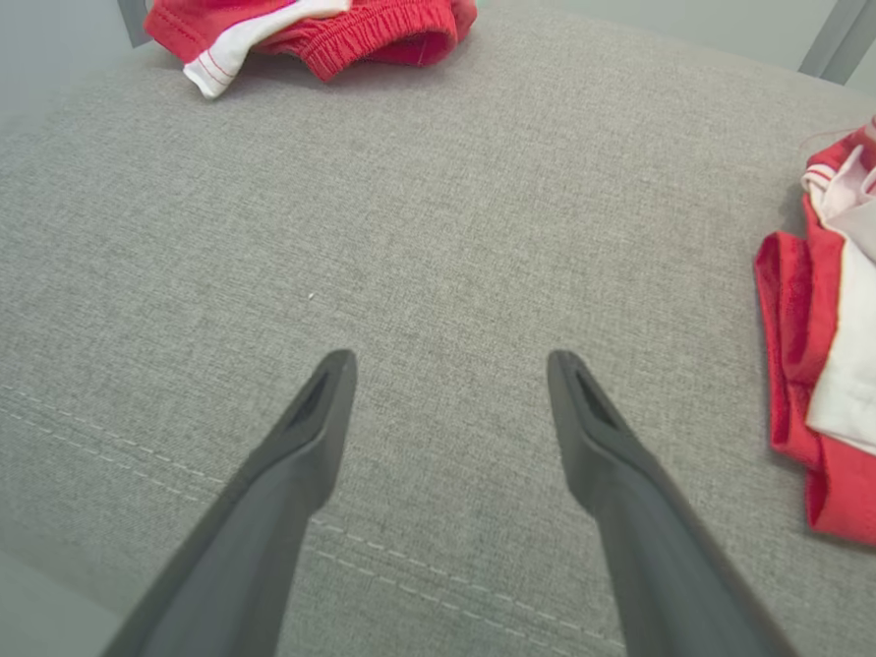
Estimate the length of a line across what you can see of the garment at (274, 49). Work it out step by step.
Real span ≈ 15.0 cm
Edges: (168, 49), (451, 49)
Span in the image = 451 − 168 = 283 px
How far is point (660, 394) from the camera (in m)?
0.158
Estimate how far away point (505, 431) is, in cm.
15.1
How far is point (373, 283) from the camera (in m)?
0.175
